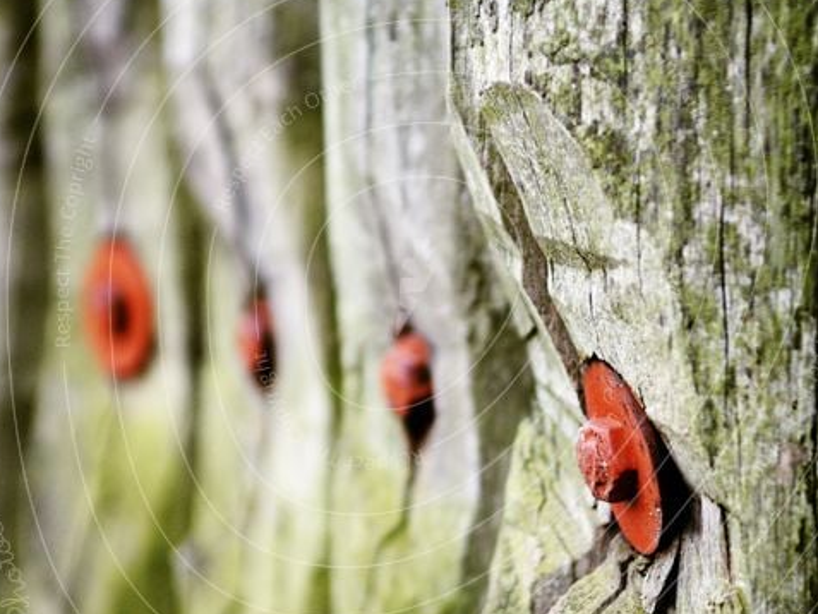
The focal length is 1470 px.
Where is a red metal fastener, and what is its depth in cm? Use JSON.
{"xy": [619, 453], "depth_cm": 42.9}
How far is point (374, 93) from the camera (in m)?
0.496
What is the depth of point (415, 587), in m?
0.513
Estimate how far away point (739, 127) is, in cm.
40.2
